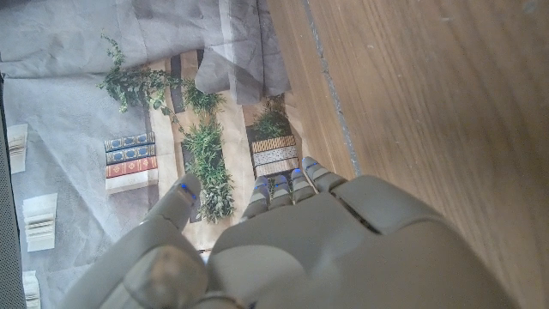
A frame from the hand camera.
i need the depth for the point at (184, 130)
Report lengths in centimetres. -> Roughly 52.3cm.
Looking at this photo, is the point at (432, 48) or the point at (80, 30) farther from where the picture was taken? -> The point at (80, 30).
Estimate depth: the point at (163, 12). Report lengths in centimetres. -> Roughly 58.2cm.
Which has more distance from the camera: the point at (157, 69) or the point at (488, 232)? -> The point at (157, 69).
Tell me the distance between the camera and the point at (304, 134). Report lengths in centimetres. -> Roughly 51.8cm.
